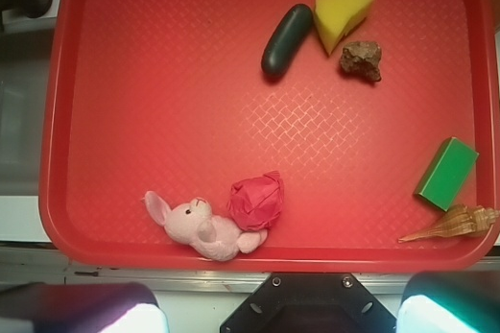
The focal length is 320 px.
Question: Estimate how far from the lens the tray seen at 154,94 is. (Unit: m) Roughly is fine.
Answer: 0.29 m

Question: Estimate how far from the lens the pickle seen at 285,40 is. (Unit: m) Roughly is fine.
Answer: 0.27 m

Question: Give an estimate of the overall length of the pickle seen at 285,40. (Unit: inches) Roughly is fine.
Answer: 3 in

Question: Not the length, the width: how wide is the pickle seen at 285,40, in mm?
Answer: 27 mm

